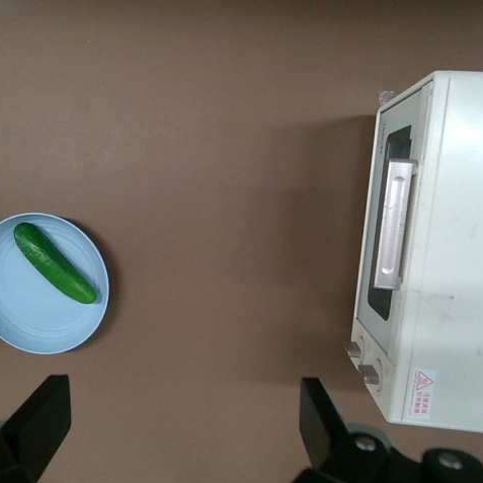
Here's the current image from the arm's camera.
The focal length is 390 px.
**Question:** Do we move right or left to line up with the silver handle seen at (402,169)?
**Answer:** right

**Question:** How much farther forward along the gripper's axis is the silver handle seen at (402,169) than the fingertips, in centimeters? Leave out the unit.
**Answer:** 25.0

